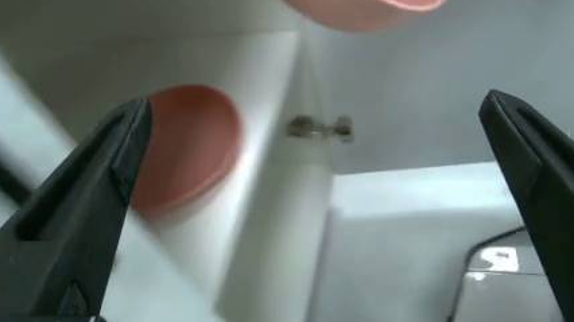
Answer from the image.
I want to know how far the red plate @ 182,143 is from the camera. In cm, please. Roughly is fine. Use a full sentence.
From the lens, the red plate @ 182,143 is about 44 centimeters away.
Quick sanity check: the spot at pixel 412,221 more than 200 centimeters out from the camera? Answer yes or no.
no
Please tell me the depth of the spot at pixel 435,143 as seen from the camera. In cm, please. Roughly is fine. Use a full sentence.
The spot at pixel 435,143 lies at roughly 68 centimeters from the camera.
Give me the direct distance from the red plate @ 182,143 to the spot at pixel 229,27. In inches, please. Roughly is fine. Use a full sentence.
From the red plate @ 182,143 to the spot at pixel 229,27 it is 8 inches.
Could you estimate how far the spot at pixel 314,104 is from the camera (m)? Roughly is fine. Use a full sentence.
The estimated depth of the spot at pixel 314,104 from the camera is 0.64 meters.
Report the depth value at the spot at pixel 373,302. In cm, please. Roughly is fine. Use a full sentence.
From the viewpoint of this photo, the spot at pixel 373,302 is 74 centimeters away.
